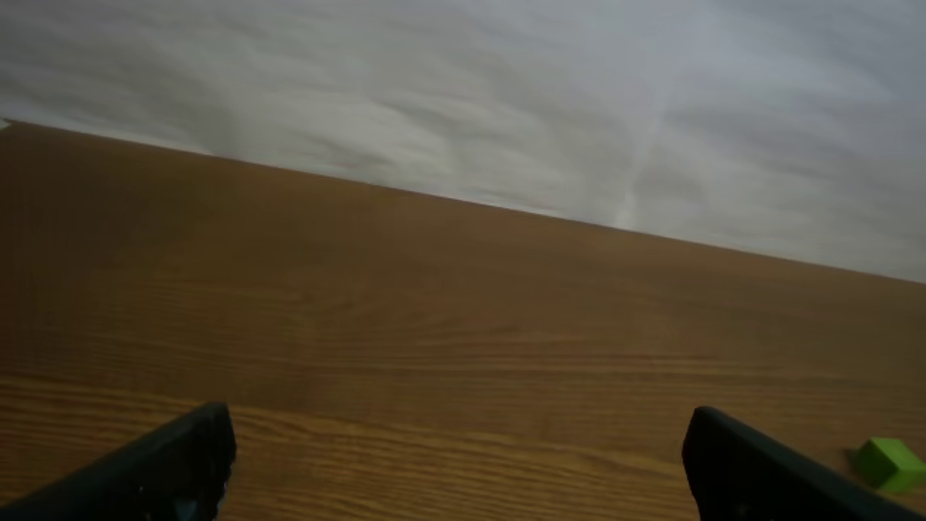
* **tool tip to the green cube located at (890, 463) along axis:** 169 mm
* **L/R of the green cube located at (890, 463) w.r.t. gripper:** right
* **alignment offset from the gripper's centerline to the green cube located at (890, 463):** 304 mm right and 200 mm down
